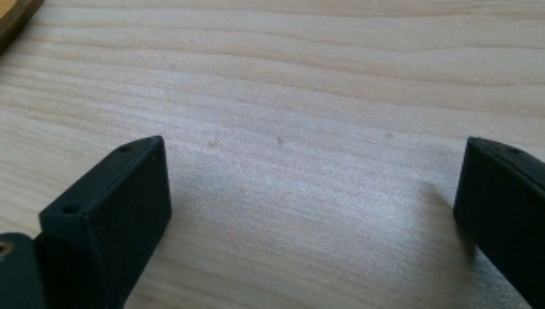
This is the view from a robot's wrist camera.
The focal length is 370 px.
- camera distance: the spot at (197,299) less than the spot at (167,24)?
- Yep.
- How much distance separates the camera from the spot at (258,129)?
- 11.5 centimetres.
- Give me the depth of the spot at (382,284).
- 9.5 centimetres.
